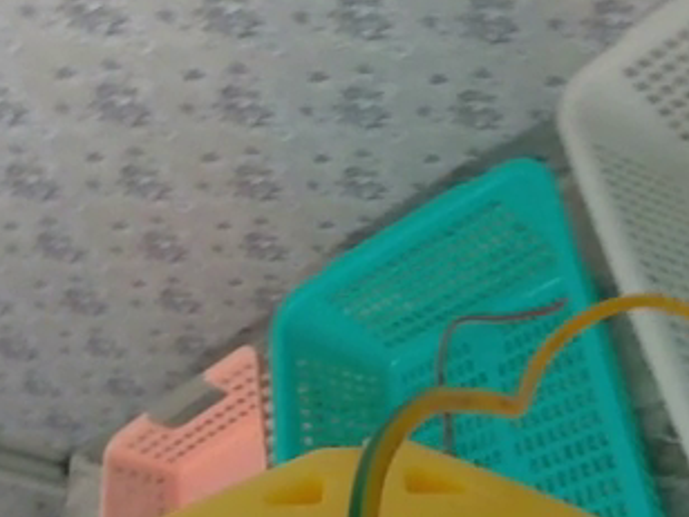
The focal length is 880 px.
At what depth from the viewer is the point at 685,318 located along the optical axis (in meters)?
0.494

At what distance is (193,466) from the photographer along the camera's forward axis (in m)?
0.873

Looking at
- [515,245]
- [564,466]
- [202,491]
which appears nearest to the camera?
[564,466]

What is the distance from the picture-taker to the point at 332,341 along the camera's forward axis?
0.711 m

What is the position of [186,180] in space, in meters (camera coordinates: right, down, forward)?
(-0.125, -0.063, 0.690)

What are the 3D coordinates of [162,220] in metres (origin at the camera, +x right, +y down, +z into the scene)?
(-0.152, -0.033, 0.731)

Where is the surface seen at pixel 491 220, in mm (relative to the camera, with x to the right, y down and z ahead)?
(105, -28, 630)

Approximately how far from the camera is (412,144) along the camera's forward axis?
67.4 cm

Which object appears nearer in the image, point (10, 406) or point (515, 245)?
point (515, 245)

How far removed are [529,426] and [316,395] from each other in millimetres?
161

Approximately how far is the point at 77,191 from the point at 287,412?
23.9cm

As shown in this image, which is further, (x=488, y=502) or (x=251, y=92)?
(x=251, y=92)

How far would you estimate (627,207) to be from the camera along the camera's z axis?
1.765 feet

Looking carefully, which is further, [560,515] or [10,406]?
[10,406]

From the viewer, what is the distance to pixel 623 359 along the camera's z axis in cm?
60.2

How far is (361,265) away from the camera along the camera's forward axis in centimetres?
66.8

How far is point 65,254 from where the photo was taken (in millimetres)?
760

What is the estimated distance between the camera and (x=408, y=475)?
0.086 m

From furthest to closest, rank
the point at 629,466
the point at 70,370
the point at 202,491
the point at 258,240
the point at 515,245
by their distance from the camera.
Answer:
1. the point at 70,370
2. the point at 202,491
3. the point at 258,240
4. the point at 515,245
5. the point at 629,466

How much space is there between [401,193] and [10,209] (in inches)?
12.48

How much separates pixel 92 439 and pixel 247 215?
44.9cm

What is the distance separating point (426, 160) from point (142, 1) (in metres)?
0.258

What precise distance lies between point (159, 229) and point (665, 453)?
42.5cm
